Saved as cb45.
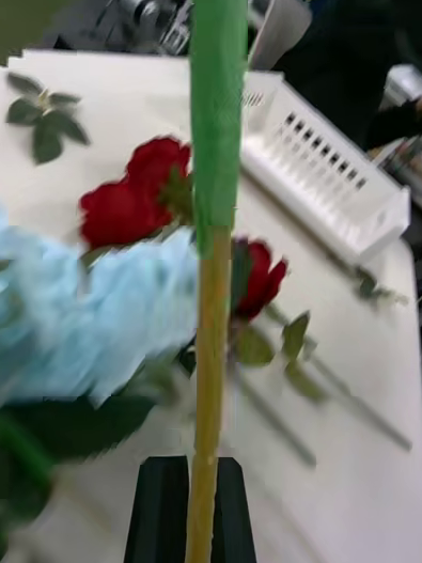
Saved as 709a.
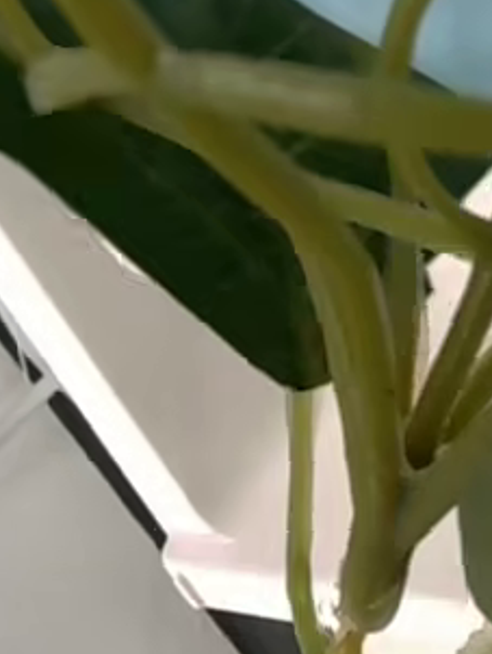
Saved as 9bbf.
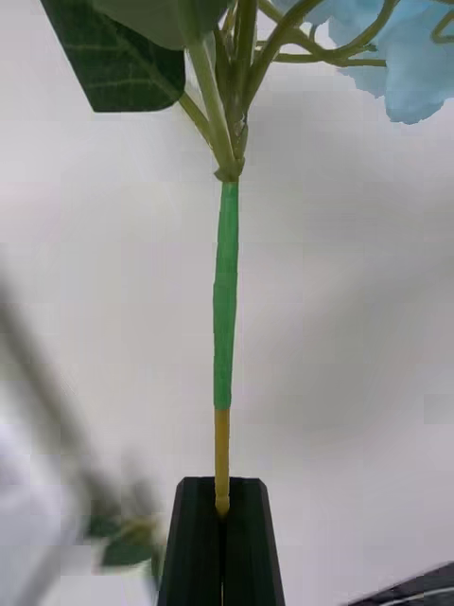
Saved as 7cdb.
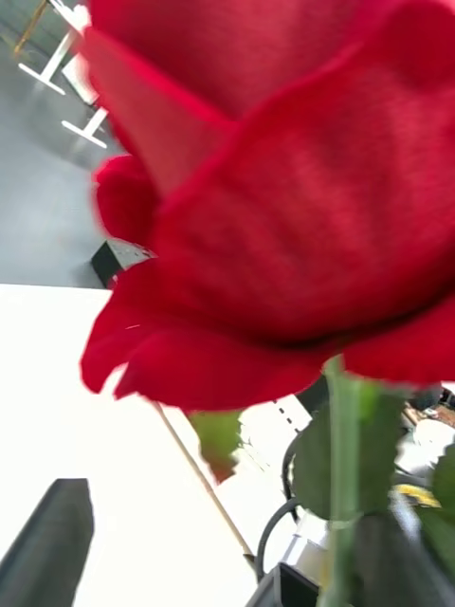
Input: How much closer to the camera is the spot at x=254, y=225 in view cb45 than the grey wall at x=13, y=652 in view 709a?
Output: 1.142 m
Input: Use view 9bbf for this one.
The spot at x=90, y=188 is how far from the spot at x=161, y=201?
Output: 0.045 m
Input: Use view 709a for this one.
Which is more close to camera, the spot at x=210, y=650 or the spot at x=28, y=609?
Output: The spot at x=28, y=609
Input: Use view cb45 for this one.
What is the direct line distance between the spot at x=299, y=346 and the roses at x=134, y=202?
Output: 0.230 m
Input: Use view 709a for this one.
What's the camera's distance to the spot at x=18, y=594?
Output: 1.790 m
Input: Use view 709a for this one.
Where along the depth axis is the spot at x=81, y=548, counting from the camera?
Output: 1.931 m
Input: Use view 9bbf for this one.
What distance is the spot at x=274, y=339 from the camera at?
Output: 0.269 m
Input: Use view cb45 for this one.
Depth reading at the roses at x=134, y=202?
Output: 0.366 m
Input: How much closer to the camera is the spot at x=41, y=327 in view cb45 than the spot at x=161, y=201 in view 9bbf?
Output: 0.033 m
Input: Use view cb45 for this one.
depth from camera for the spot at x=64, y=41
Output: 2.179 m
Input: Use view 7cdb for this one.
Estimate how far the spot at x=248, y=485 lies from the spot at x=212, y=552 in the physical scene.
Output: 0.164 m
